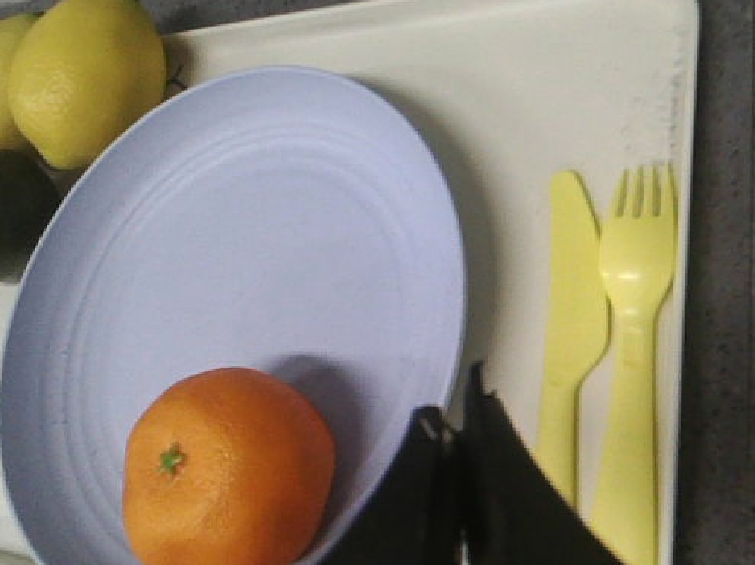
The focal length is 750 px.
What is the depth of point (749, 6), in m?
0.277
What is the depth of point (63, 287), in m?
0.347
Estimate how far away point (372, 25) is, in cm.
33.9
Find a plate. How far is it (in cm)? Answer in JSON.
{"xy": [266, 227], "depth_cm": 33.4}
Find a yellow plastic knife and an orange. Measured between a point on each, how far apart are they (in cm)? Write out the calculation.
Yellow plastic knife: pixel (578, 330), depth ≈ 25.8 cm
Orange: pixel (230, 462), depth ≈ 22.9 cm
Difference in the image plane ≈ 11.7 cm
Depth difference = 25.8 - 22.9 = 2.9 cm
Straight-line distance = sqrt(difference in the image plane^2 + depth difference^2) = sqrt(11.7^2 + 2.9^2) = 12.1 cm
